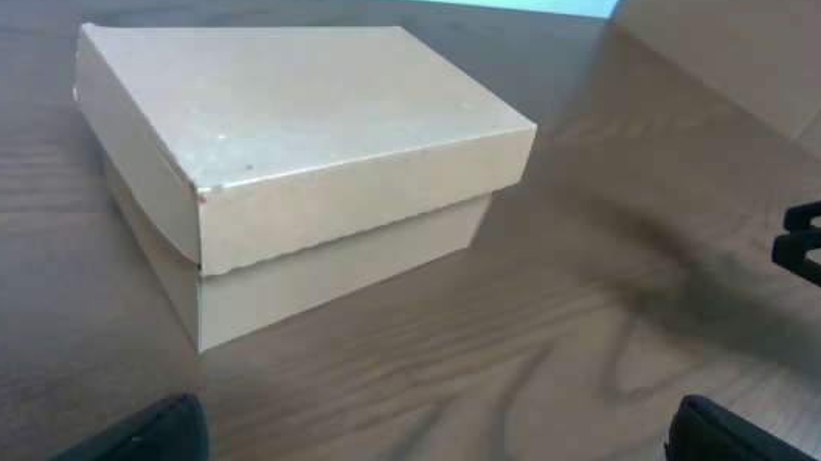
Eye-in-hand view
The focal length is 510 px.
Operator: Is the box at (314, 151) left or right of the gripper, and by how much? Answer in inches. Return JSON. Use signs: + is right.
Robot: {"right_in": -1.9}
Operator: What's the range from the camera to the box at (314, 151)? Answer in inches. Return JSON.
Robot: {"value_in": 8.3}
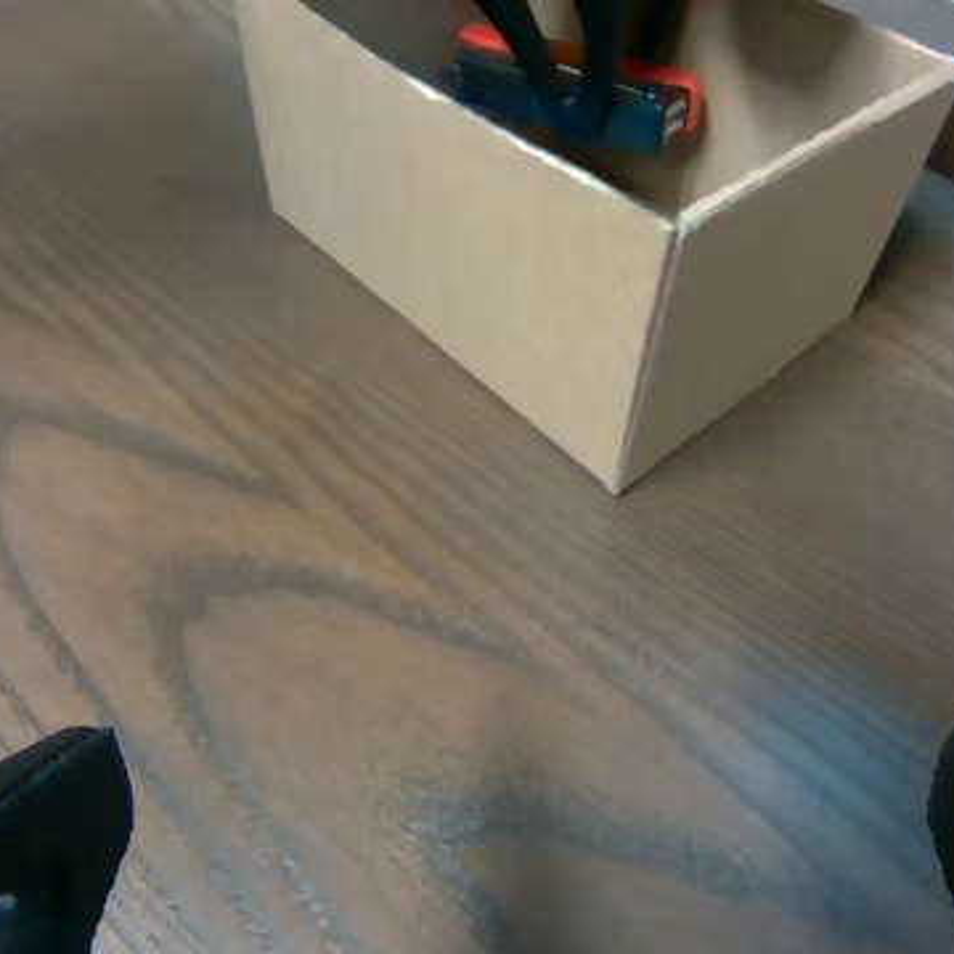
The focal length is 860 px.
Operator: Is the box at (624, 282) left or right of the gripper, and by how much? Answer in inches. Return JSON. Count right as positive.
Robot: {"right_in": 1.0}
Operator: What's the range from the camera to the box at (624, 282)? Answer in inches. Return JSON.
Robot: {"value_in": 8.7}
